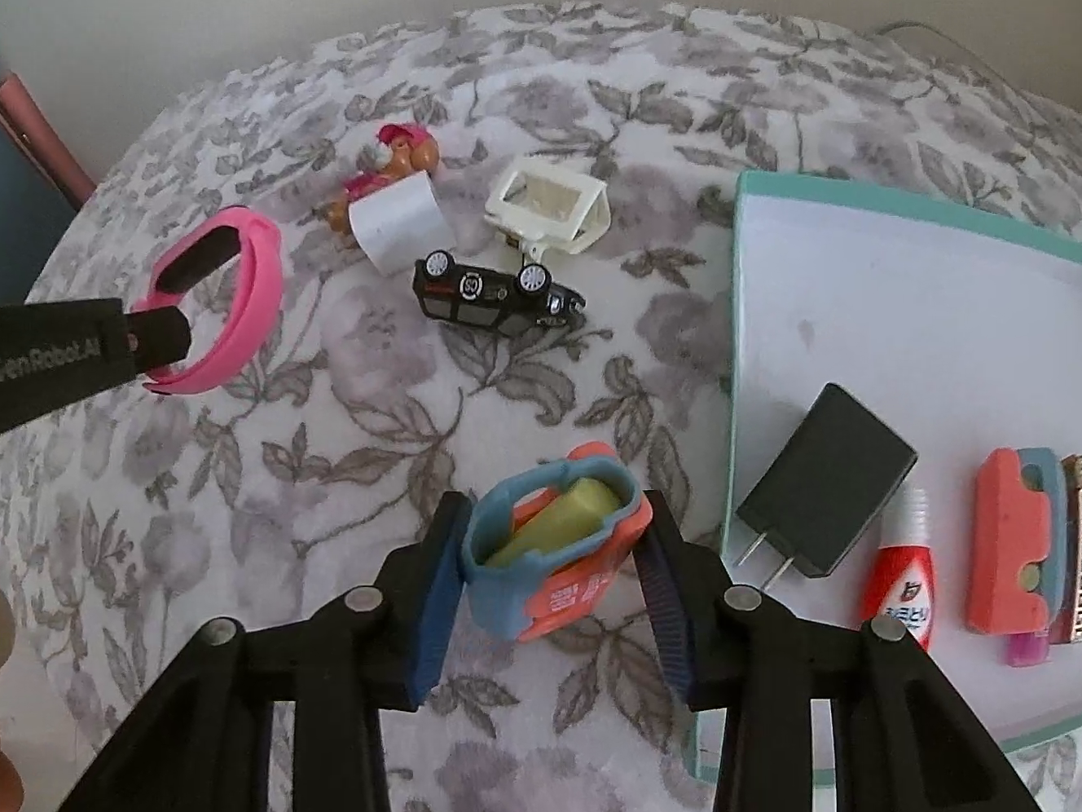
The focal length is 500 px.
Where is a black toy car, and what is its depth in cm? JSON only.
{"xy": [476, 296], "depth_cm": 19.8}
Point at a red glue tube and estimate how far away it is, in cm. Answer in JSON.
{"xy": [901, 587], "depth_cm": 12.0}
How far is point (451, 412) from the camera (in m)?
0.207
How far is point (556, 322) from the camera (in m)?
0.205
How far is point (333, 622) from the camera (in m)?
0.066
